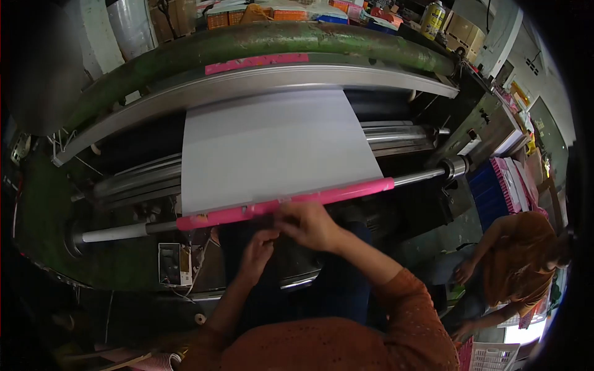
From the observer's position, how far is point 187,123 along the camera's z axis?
1.408ft

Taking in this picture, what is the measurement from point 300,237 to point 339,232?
0.207 ft

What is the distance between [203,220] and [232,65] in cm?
70.0

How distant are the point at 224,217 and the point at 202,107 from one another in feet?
1.09

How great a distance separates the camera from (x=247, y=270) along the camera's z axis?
34.1 cm

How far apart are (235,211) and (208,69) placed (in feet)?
2.28

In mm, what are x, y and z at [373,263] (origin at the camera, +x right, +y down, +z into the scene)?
(139, 125, 280)

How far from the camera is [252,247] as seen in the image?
37.4cm

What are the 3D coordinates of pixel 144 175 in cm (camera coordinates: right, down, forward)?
(-38.8, -3.7, 39.0)

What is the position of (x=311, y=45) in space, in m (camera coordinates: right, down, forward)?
(0.038, -0.272, 0.281)

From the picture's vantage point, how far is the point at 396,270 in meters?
0.28

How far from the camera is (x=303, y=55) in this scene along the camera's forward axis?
722mm

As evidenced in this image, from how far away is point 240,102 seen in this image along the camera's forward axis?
0.47m

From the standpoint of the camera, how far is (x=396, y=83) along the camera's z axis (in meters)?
0.37

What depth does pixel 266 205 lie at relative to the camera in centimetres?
34.5

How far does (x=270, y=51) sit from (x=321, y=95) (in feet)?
0.83

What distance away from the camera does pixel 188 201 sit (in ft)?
1.19
